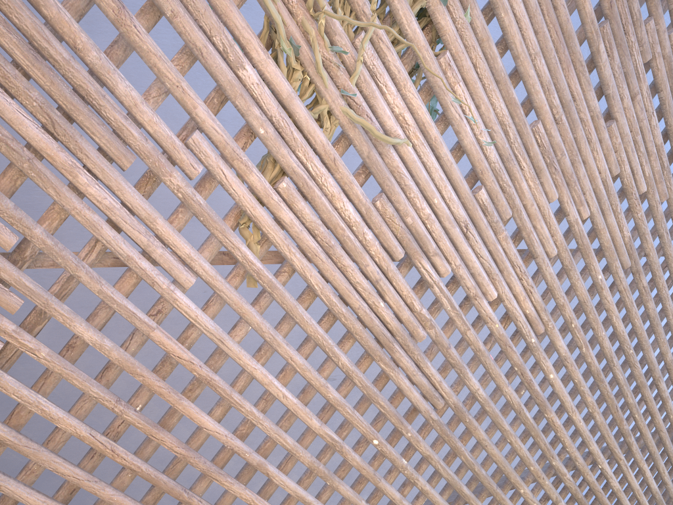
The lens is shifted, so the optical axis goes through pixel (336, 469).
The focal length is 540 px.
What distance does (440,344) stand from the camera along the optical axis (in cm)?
144

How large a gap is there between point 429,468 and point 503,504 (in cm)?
157

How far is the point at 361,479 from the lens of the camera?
1.53 meters

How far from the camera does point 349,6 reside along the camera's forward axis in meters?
1.06

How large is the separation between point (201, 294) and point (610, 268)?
1.66 metres

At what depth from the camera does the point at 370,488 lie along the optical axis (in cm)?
323

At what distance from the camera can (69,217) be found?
2.14 metres

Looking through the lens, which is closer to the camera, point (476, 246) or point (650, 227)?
point (476, 246)

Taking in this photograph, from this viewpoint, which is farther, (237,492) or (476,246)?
(476,246)

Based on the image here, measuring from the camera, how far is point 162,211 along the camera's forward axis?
226 centimetres

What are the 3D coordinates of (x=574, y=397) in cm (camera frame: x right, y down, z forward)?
(84, -26, 192)

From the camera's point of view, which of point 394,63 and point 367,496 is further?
point 367,496

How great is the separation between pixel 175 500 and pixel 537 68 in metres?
2.23

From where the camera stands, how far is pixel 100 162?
2.98ft

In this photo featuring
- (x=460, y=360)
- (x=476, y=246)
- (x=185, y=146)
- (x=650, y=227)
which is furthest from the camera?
(x=650, y=227)

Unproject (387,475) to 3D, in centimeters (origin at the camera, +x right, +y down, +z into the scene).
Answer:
(15, 2, 158)

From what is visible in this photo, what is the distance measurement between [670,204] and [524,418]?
0.86 metres

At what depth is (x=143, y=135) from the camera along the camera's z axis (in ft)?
3.06

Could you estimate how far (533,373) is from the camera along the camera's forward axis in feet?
5.79

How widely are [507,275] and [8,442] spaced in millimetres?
1273

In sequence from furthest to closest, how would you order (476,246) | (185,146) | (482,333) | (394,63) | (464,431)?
(482,333) > (464,431) > (476,246) > (394,63) > (185,146)

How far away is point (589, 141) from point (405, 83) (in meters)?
0.65

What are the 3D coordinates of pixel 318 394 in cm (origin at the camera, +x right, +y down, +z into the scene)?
(-10, -40, 287)
